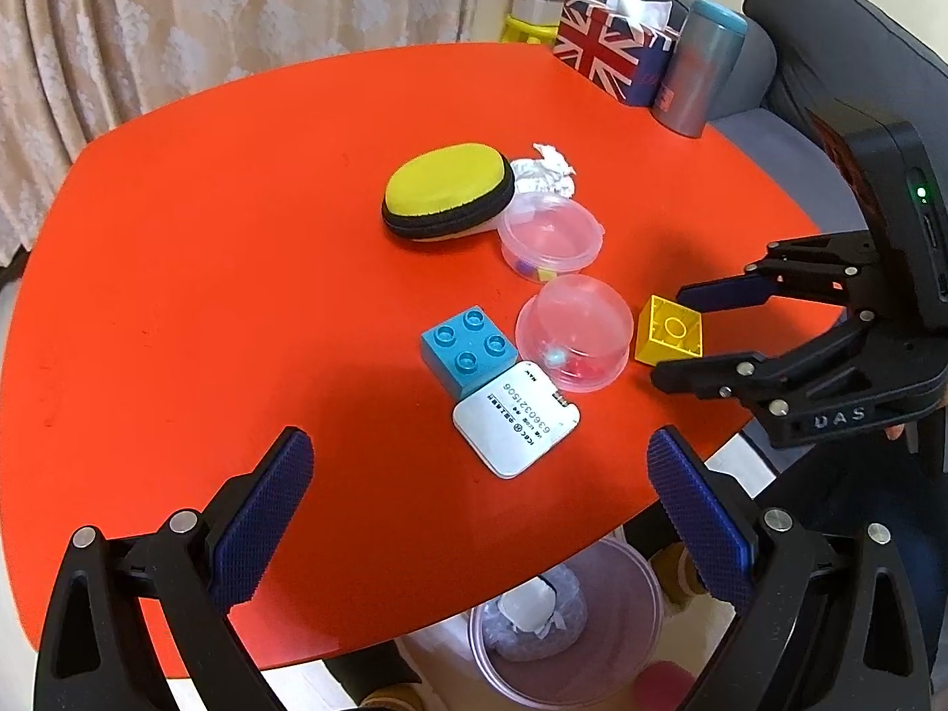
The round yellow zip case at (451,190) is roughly 74 millimeters across.
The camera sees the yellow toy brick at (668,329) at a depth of 205 millimeters.
